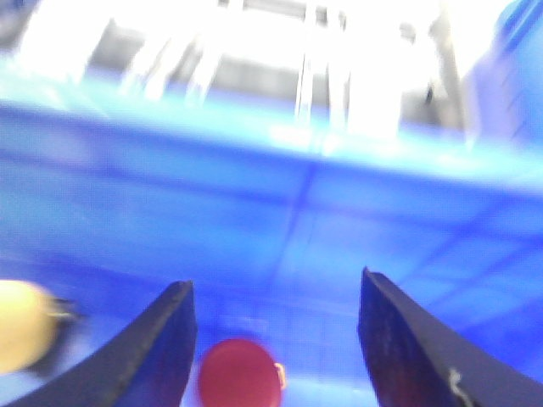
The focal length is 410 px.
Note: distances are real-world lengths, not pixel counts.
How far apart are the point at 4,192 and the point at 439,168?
0.576 feet

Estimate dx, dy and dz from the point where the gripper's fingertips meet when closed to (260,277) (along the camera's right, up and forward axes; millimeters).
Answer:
(-8, -13, 107)

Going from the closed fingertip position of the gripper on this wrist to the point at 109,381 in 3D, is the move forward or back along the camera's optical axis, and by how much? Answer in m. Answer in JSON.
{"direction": "back", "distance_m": 0.048}

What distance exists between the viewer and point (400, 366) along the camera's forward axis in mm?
87

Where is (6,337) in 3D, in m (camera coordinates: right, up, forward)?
(-0.113, -0.060, 0.176)

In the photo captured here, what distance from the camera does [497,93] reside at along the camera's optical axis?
36.7cm

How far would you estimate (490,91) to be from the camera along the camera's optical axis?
374mm

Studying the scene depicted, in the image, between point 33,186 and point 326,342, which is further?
point 326,342

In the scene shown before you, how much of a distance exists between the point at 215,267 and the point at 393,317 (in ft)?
0.466

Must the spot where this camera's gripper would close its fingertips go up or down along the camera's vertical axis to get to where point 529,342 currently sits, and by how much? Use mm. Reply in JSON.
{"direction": "down", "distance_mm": 39}

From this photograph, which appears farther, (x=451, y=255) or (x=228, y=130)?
(x=451, y=255)

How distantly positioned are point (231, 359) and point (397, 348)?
0.380 feet

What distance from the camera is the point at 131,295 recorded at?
0.869ft

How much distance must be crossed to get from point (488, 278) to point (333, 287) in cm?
7.5

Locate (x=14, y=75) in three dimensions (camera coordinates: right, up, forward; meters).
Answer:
(-0.087, 0.040, 0.141)

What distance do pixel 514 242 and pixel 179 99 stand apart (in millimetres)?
135

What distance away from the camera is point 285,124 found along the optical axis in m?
0.148

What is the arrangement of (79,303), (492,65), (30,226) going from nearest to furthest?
(30,226) < (79,303) < (492,65)

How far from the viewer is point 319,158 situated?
13.9 centimetres

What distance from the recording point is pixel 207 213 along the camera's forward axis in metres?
0.170

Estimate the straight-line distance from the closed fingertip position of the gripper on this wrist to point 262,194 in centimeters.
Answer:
4.7

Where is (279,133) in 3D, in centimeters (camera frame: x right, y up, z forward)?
(0.2, 2.1, 14.4)

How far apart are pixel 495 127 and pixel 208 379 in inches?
12.32

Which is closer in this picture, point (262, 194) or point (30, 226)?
point (262, 194)

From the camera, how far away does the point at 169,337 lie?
0.092 metres

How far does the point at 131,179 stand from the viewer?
0.510ft

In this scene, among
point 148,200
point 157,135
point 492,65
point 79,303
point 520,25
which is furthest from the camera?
point 492,65
